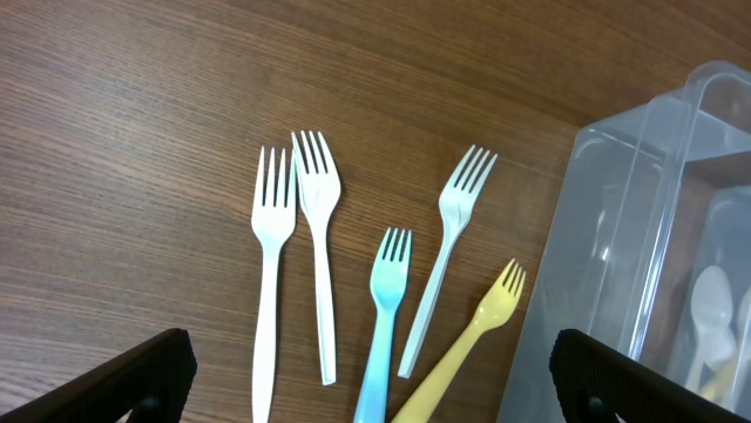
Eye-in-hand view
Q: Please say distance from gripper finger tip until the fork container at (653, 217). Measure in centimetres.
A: 19.4 cm
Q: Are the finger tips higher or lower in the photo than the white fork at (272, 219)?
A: lower
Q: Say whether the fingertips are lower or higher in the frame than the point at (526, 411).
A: higher
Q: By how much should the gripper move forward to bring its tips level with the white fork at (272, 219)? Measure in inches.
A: 5.7 in
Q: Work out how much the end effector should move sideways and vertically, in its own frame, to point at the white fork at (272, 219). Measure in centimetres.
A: 6.5 cm to the left; 3.8 cm down
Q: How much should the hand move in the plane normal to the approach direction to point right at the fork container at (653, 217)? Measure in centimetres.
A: 15.4 cm to the right; 2.2 cm down
